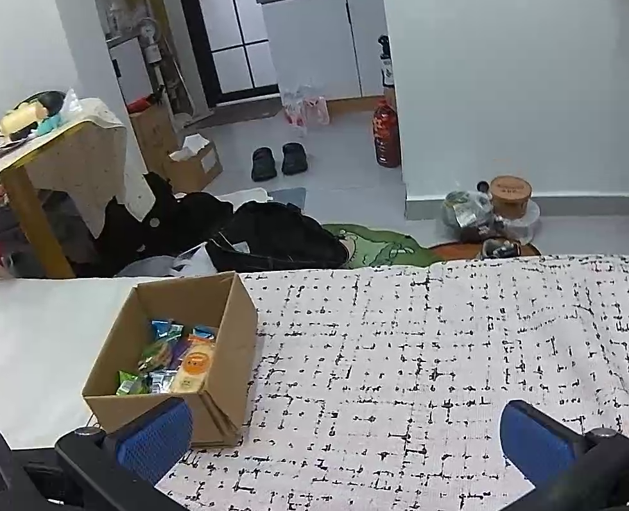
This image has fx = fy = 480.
Compute the depth of pixel (205, 205) in camera coordinates. (Unit: meters)
Answer: From the viewpoint of this photo, pixel (205, 205) is 1.78m away.
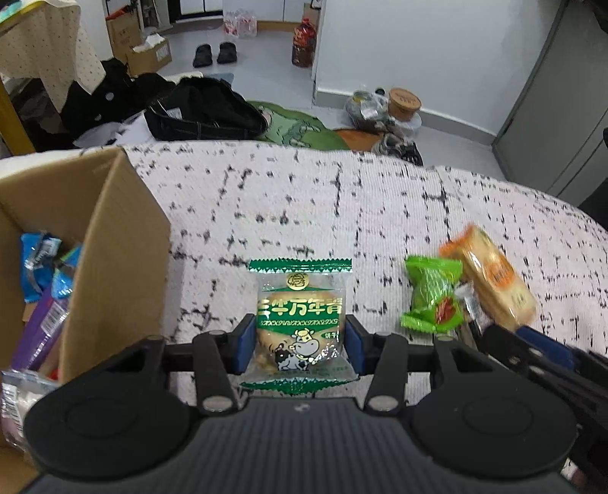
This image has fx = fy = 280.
Compute the depth of pixel (370, 471) in camera coordinates. (Unit: meters)
Answer: From the viewpoint of this photo, pixel (370, 471) is 0.04m away.
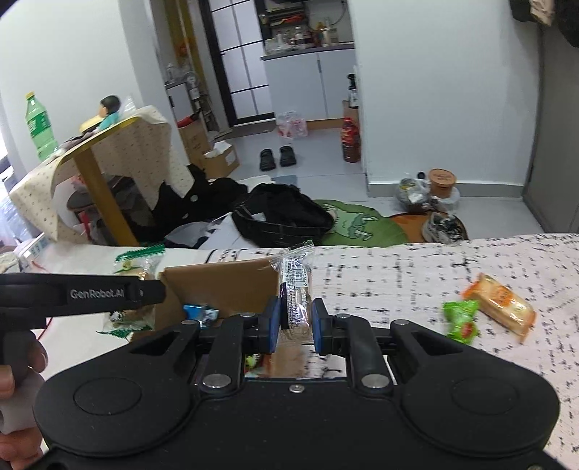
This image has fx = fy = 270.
Compute the depth of pixel (211, 112) in camera coordinates. (Unit: meters)
Answer: From the viewpoint of this photo, pixel (211, 112) is 2.80m away.
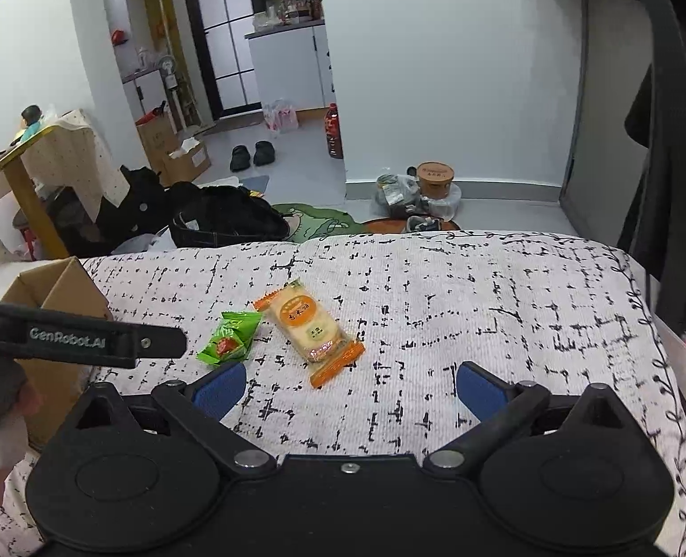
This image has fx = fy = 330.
Compute the depth of pixel (223, 165) in camera coordinates. (Unit: meters)
Answer: From the viewpoint of this photo, pixel (223, 165) is 1.88m away.
